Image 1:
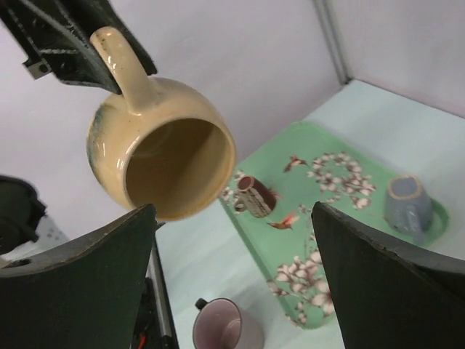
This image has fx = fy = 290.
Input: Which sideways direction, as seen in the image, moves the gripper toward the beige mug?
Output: left
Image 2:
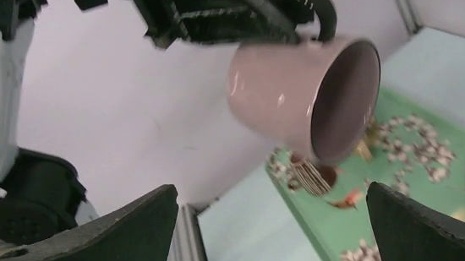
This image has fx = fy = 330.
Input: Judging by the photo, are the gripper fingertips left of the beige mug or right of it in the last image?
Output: left
